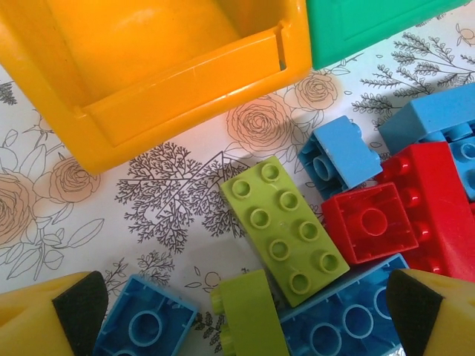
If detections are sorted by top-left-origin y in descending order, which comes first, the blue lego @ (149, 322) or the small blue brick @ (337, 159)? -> the blue lego
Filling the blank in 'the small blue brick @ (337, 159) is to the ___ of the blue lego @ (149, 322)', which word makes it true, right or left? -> right
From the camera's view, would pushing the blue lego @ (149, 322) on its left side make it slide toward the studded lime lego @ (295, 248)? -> yes
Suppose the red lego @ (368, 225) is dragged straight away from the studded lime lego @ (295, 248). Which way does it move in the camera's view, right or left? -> right
